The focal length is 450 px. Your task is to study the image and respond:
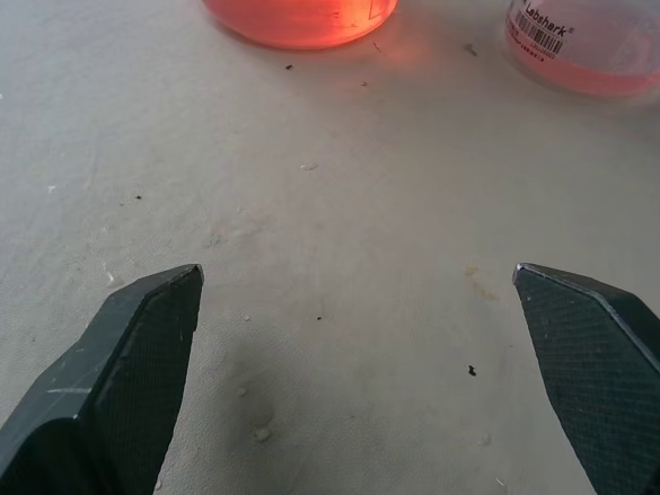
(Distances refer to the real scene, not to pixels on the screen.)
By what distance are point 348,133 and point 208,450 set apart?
107mm

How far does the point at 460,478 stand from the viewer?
97mm

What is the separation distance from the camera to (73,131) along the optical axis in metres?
0.142

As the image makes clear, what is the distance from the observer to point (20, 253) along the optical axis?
0.116 meters

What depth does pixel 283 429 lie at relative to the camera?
9.9 cm

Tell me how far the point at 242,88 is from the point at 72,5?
8.8 centimetres

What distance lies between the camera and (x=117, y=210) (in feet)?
0.416

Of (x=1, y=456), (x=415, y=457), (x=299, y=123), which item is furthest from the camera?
(x=299, y=123)

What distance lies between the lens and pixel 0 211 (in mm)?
123

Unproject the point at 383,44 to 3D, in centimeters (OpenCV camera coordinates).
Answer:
(2.2, -8.3, 18.3)

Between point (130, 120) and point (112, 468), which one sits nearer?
point (112, 468)

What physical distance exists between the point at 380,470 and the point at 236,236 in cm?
7.1

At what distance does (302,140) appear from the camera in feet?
0.489

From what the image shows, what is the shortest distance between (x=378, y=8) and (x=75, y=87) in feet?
0.389

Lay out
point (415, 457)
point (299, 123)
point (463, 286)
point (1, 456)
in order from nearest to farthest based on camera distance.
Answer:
point (1, 456) < point (415, 457) < point (463, 286) < point (299, 123)

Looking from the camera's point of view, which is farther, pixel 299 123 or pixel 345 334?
pixel 299 123

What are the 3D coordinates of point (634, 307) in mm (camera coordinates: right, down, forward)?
(48, 10, 71)

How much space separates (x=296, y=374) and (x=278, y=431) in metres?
0.014

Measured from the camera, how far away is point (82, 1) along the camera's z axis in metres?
0.182

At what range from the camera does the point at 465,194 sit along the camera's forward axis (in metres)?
0.140

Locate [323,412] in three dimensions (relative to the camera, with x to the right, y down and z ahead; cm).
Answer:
(-0.2, 3.8, 10.1)

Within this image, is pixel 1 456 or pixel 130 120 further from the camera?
pixel 130 120

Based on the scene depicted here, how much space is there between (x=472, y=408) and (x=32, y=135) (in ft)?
0.503
